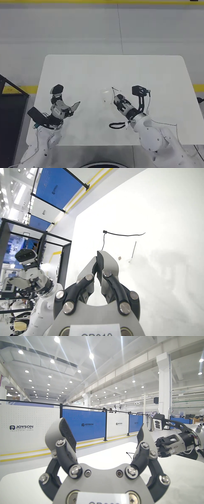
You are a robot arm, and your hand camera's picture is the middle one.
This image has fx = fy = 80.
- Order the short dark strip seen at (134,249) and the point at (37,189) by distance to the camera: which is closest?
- the short dark strip seen at (134,249)
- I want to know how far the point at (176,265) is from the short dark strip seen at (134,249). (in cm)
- 11.7 cm
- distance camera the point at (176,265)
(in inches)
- 6.7 in
